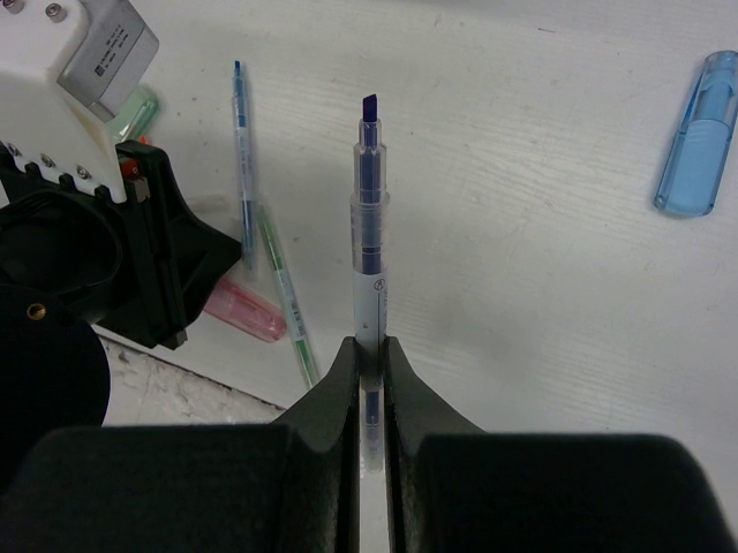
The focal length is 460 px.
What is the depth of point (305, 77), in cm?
29.1
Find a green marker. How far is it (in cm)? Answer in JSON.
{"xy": [295, 323], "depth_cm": 30.1}
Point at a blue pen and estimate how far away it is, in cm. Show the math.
Pixel: (242, 133)
Edge pixels: (238, 61), (252, 273)
Apparent size = sqrt((252 - 238)^2 + (273 - 61)^2) = 212 px
True size ≈ 14.2 cm
Distance from the camera = focal length * true size / apparent size = 460 * 14.2 / 212 = 30.8 cm
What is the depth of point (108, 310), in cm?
20.2
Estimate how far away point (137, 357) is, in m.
0.333
